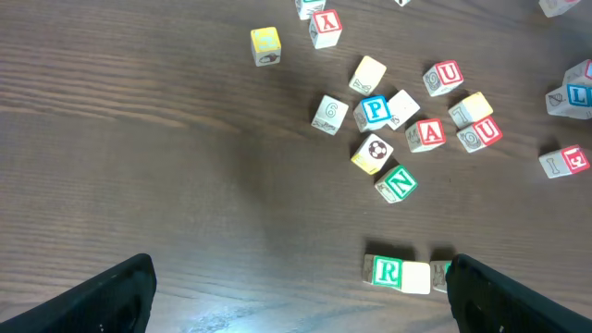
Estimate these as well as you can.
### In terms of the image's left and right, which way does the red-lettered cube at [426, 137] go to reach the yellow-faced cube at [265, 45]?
left

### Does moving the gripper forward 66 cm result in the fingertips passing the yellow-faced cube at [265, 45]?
Yep.

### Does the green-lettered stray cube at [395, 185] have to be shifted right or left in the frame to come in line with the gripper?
left

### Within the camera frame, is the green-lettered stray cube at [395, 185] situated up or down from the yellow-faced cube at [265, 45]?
down

